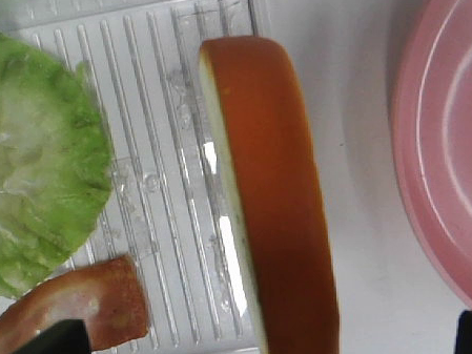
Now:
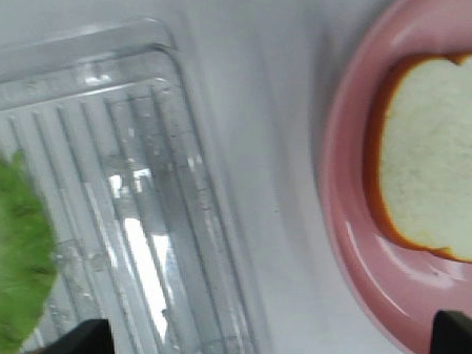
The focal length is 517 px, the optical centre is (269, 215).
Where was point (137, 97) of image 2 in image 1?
[204, 10]
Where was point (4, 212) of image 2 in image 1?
[65, 122]
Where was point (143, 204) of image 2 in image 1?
[201, 126]
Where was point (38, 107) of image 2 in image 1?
[106, 17]
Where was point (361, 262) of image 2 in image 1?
[432, 207]
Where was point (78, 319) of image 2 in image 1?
[128, 239]
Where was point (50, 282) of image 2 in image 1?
[104, 198]
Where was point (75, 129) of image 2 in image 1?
[139, 42]
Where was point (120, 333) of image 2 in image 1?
[168, 257]
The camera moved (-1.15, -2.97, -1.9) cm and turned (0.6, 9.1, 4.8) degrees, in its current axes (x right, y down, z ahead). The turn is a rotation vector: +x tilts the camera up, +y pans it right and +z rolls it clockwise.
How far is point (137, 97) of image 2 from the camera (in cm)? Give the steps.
In image 1: (204, 10)
Lens distortion: small
With the camera's turn undone = (204, 10) rotated by (-0.6, -9.1, -4.8) degrees = (101, 19)
Parallax in y = 19 - 97 = -78 px
Pixels from centre = 19 - 215 = -196 px
Depth = (focal length · move down - pixels from centre · move ahead) / parallax = (517 · (-2.97) - (-196) · (-1.9)) / (-78) = (-1535.49 - 372.4) / (-78) = -1907.89 / (-78) = 24.5 cm
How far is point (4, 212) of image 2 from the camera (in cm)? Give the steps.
In image 1: (65, 122)
Lens distortion: small
With the camera's turn undone = (65, 122) rotated by (-0.6, -9.1, -4.8) degrees = (-44, 143)
Parallax in y = 143 - 212 = -69 px
Pixels from centre = 143 - 215 = -72 px
Depth = (focal length · move down - pixels from centre · move ahead) / parallax = (517 · (-2.97) - (-72) · (-1.9)) / (-69) = (-1535.49 - 136.8) / (-69) = -1672.29 / (-69) = 24.2 cm
